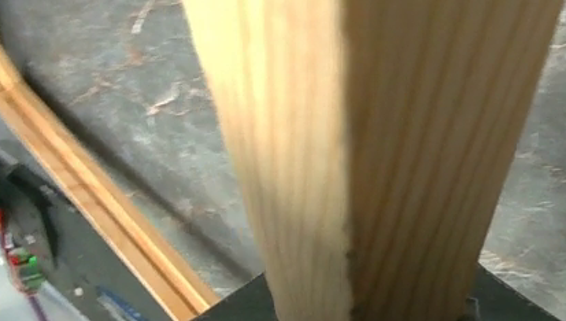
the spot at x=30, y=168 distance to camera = 467 mm
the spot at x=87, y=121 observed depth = 358 mm
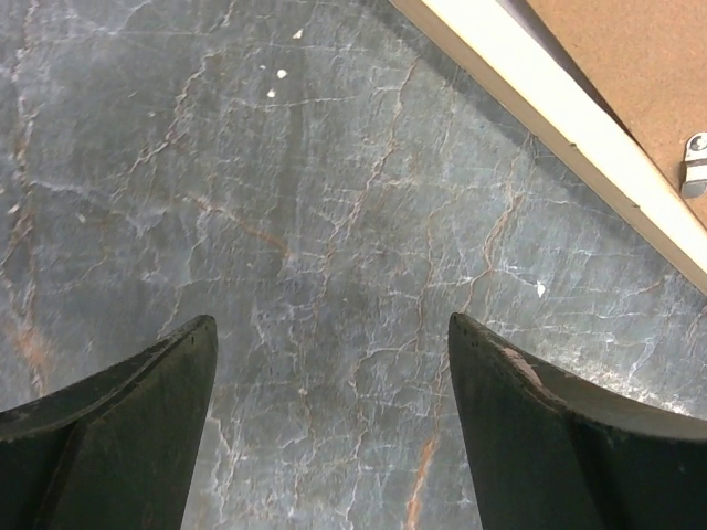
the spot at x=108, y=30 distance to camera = 147 mm
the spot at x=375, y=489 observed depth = 216 mm
